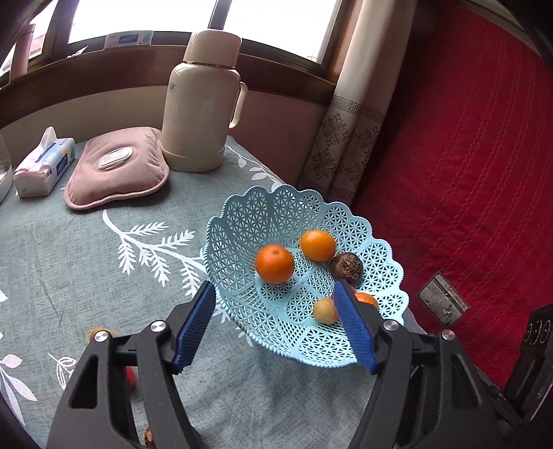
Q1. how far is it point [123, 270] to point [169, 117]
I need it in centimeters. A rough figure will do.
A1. Looks like 25 centimeters.

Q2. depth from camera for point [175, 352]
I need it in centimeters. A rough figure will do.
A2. I'd say 6 centimeters.

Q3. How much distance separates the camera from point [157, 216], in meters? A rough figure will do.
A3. 0.24 meters.

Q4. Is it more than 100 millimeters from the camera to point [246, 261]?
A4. yes

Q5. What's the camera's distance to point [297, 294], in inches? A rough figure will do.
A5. It's 9 inches away.

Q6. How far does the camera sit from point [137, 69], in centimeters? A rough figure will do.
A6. Looks like 33 centimeters.

